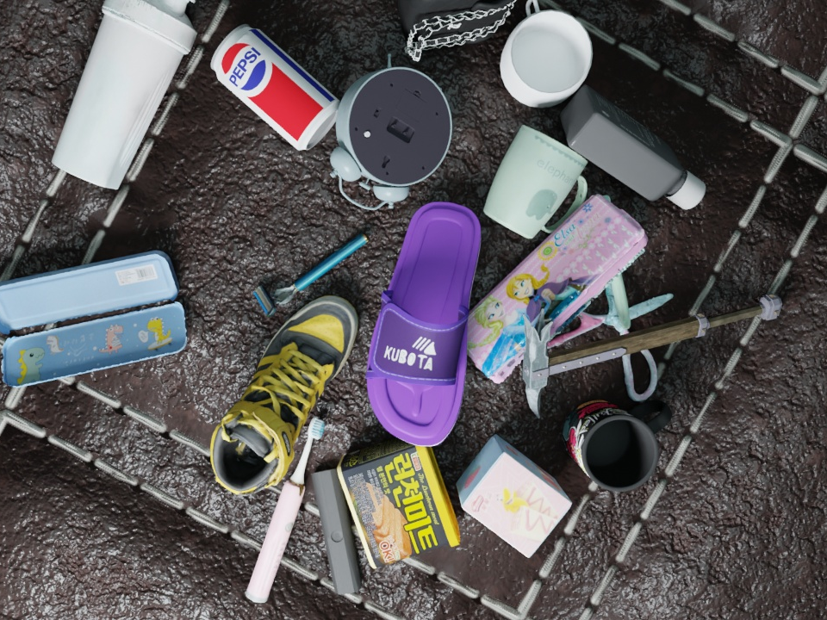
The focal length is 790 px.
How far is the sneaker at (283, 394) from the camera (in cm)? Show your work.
Opposite edges: (335, 296), (231, 493)
Actual size across the line of sight ≈ 23.9 cm
Size in the image = √((335 − 231)² + (493 − 296)²) = 223 px
Distance = focal length × actual size / size in the image = 790 × 23.9 / 223 = 84.7 cm
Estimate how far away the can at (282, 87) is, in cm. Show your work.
Opposite edges: (223, 40), (327, 132)
Actual size across the line of sight ≈ 15.1 cm
Size in the image = √((327 − 223)² + (132 − 40)²) = 139 px
Distance = focal length × actual size / size in the image = 790 × 15.1 / 139 = 85.8 cm
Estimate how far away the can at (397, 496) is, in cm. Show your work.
Opposite edges: (381, 443), (418, 554)
Actual size across the line of sight ≈ 13.2 cm
Size in the image = √((418 − 381)² + (554 − 443)²) = 117 px
Distance = focal length × actual size / size in the image = 790 × 13.2 / 117 = 89.1 cm
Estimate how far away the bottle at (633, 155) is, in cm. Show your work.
Opposite edges: (565, 107), (700, 202)
Actual size across the line of sight ≈ 17.9 cm
Size in the image = √((700 − 565)² + (202 − 107)²) = 165 px
Distance = focal length × actual size / size in the image = 790 × 17.9 / 165 = 85.7 cm
